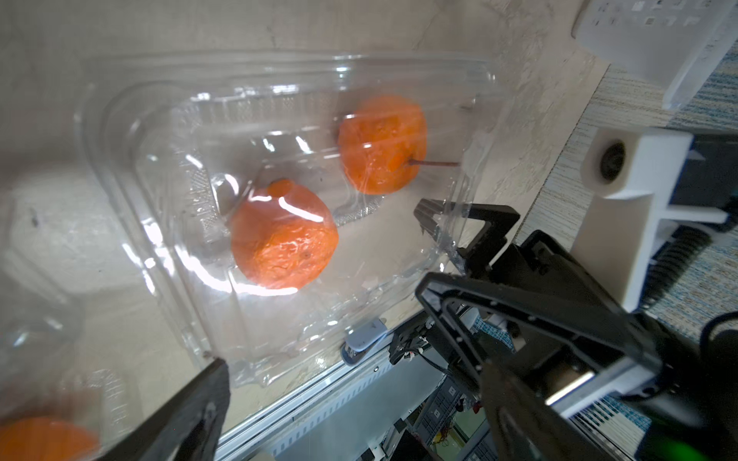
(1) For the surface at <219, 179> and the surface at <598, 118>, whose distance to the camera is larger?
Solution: The surface at <598, 118>
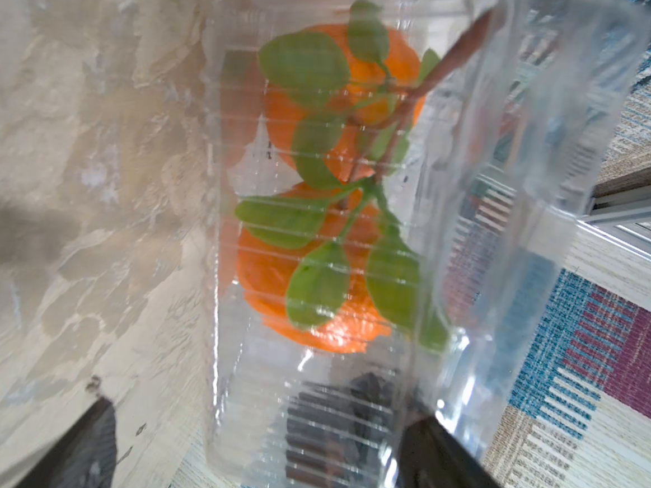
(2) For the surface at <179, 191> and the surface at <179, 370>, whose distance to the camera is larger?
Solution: The surface at <179, 370>
